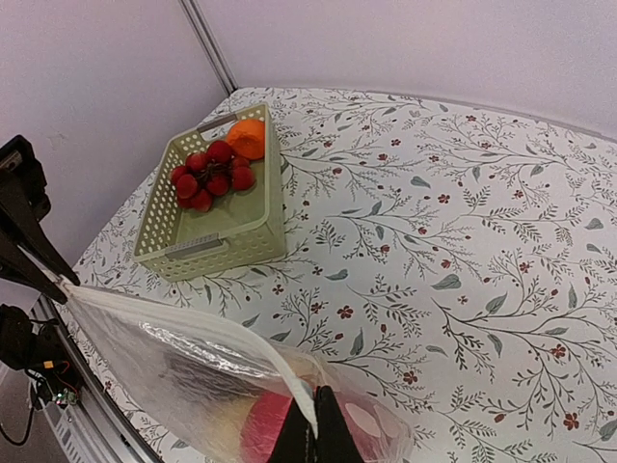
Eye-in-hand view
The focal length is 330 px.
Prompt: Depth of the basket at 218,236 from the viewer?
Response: 37.2cm

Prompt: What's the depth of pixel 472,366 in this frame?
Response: 28.2cm

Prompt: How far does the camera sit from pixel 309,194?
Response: 49.2cm

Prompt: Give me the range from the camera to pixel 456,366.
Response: 28.8cm

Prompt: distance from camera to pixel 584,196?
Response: 34.2cm

